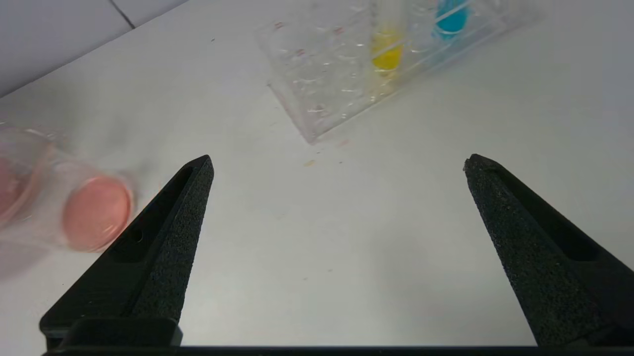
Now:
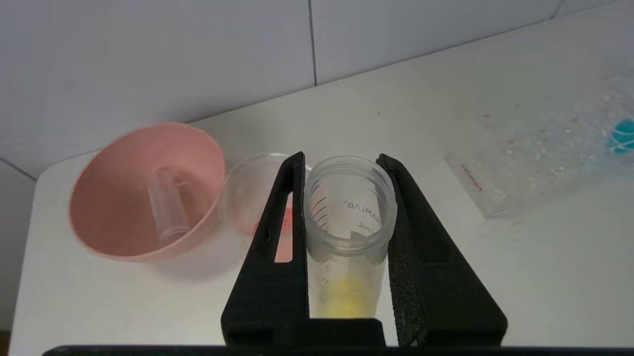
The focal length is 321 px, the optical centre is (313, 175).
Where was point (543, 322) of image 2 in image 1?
[362, 243]
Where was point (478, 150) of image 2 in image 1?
[308, 69]
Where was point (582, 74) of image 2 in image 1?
out of view
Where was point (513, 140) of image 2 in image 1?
[346, 50]
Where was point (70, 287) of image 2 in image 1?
out of view
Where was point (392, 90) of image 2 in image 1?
[218, 17]
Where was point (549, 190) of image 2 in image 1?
[381, 99]
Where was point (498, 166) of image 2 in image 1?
[328, 83]
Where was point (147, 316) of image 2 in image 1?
out of view
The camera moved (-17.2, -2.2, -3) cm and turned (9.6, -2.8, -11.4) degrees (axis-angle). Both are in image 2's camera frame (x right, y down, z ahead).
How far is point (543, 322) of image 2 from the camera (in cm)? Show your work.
Same point in image 1: (362, 243)
Lens distortion: small
Without the rotation = (362, 243) rotated by (-9.6, 2.8, 11.4) degrees = (360, 313)
Shift in x = 360 - 543 = -183 px
Pixels from centre = 360 - 313 = 47 px
Depth = (focal length * move right - pixels from centre * move ahead) / shift = (321 * (-17.2) - 47 * (-3)) / (-183) = (-5521.2 - (-141)) / (-183) = -5380.2 / (-183) = 29.4 cm
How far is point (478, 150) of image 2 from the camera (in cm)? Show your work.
Same point in image 1: (308, 69)
Lens distortion: small
Without the rotation = (308, 69) rotated by (-9.6, 2.8, 11.4) degrees = (339, 128)
Shift in x = 339 - 478 = -139 px
Pixels from centre = 339 - 313 = 26 px
Depth = (focal length * move right - pixels from centre * move ahead) / shift = (321 * (-17.2) - 26 * (-3)) / (-139) = (-5521.2 - (-78)) / (-139) = -5443.2 / (-139) = 39.2 cm
